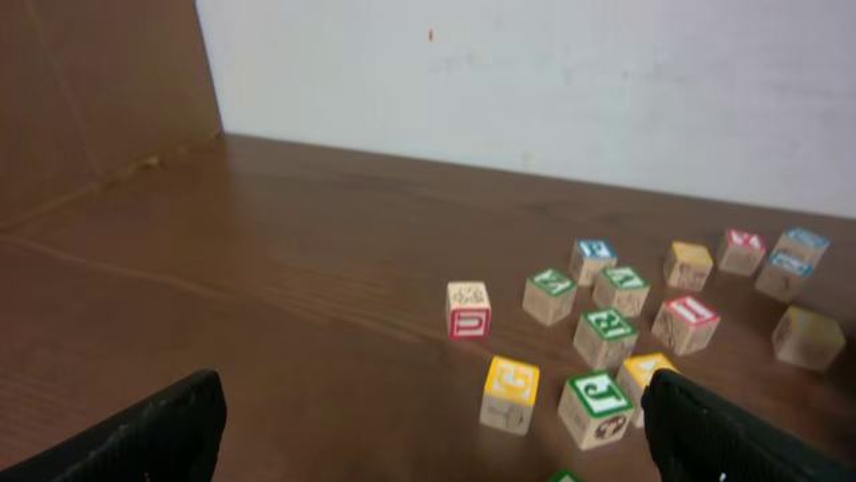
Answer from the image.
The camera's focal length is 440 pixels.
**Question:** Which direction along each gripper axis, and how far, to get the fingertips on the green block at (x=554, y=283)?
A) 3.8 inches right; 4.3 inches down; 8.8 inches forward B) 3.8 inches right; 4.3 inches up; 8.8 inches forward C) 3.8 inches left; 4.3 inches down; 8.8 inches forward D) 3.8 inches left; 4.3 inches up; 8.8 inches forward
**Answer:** A

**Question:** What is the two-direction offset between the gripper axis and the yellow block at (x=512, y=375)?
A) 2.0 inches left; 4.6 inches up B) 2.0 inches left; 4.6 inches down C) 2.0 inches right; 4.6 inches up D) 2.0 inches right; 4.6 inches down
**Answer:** D

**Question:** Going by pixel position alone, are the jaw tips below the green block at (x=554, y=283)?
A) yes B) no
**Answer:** A

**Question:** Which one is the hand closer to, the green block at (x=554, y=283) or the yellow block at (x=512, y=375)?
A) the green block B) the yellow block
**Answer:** B

